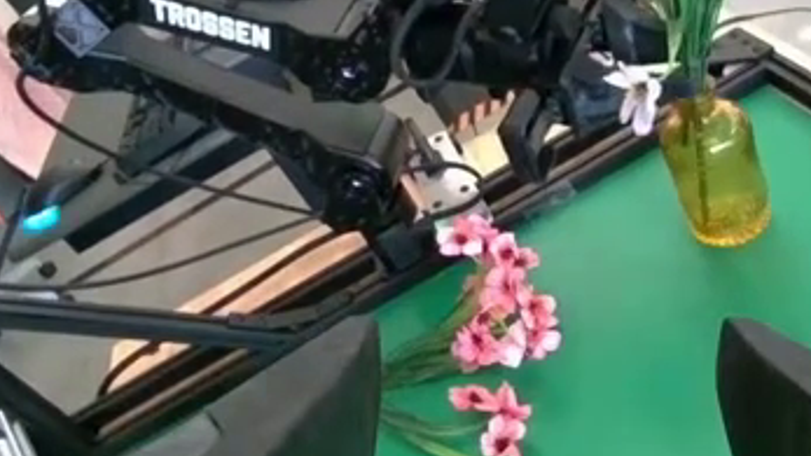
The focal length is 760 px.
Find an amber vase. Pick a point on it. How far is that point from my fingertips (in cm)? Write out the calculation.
Where the fingertips would meet: at (556, 356), depth ≈ 10.9 cm
Amber vase: at (714, 169), depth ≈ 53.5 cm
Forward = object depth − fingertip depth = 53.5 − 10.9 = 42.6 cm
Right of the fingertips ≈ 15.2 cm
Down from the fingertips ≈ -6.0 cm
Straight-line distance = √(forward² + right² + down²) = √(42.6² + 15.2² + (-6.0)²) = 45.6 cm
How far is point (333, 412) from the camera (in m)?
0.08
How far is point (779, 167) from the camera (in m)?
0.62
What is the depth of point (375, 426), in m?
0.10
